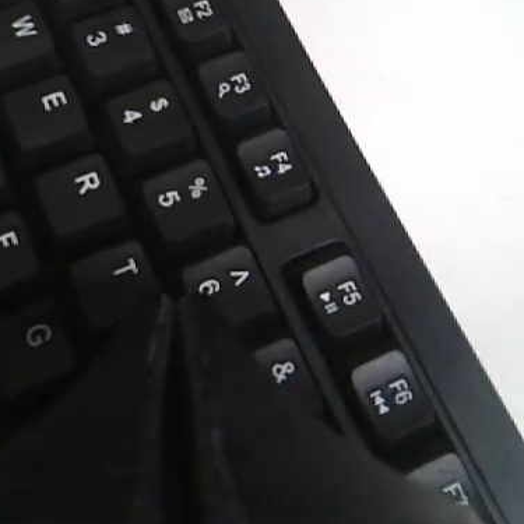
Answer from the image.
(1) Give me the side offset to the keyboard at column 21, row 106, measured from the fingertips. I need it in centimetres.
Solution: 3.1 cm left
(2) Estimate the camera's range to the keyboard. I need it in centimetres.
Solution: 14.4 cm
